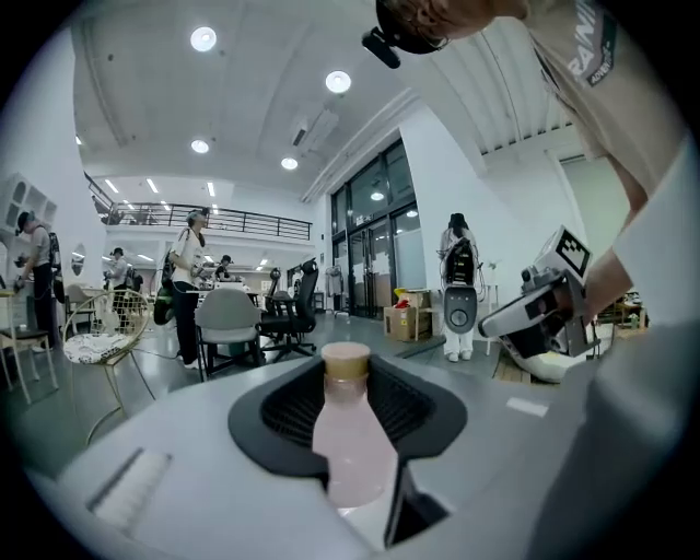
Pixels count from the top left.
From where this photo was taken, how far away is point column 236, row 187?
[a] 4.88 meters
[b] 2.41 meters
a
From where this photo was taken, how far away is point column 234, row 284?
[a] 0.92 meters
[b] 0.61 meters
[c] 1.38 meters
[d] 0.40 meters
c
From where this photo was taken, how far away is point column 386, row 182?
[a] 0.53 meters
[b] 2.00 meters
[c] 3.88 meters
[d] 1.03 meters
c
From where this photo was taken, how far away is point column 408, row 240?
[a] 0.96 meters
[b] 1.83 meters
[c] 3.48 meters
c
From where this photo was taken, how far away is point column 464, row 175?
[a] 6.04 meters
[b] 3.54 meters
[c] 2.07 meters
c
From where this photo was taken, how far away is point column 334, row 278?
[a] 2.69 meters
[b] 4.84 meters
b
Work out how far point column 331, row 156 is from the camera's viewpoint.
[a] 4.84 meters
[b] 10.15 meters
a
